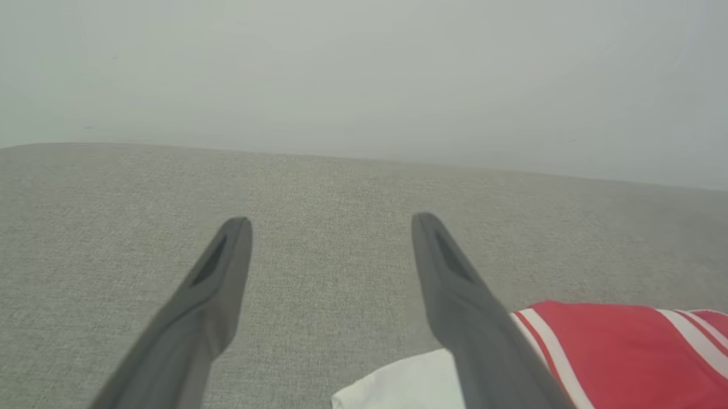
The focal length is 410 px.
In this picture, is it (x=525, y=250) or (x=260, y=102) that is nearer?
(x=525, y=250)

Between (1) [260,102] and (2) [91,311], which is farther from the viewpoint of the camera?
(1) [260,102]

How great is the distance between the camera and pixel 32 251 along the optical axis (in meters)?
0.27

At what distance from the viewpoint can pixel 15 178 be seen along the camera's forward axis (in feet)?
1.17

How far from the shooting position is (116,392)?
59 mm

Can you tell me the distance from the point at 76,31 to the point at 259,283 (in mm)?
509

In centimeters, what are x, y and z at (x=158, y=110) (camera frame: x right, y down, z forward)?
(-31.0, -14.2, 59.3)

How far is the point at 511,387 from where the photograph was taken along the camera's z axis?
62mm

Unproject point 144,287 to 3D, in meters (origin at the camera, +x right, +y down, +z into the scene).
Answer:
(-0.142, 0.053, 0.255)

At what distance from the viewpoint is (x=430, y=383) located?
22.1 centimetres

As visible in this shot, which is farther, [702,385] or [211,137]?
[211,137]

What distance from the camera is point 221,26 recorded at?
531mm

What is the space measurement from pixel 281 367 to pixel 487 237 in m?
0.20

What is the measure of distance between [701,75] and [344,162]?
1.840ft

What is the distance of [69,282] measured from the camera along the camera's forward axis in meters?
0.25

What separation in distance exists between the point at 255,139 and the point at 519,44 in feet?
1.33

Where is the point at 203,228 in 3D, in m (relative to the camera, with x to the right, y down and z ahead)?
(-0.124, 0.018, 0.309)

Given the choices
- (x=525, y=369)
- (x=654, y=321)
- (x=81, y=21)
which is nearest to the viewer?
(x=525, y=369)

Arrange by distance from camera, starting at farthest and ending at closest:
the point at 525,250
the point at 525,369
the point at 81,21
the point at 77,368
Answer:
the point at 81,21, the point at 525,250, the point at 77,368, the point at 525,369

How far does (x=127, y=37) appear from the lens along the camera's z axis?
21.03 inches

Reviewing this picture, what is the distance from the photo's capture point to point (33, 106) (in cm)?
58.3

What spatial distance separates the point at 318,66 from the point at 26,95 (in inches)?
17.58

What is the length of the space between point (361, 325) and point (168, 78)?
0.50 metres
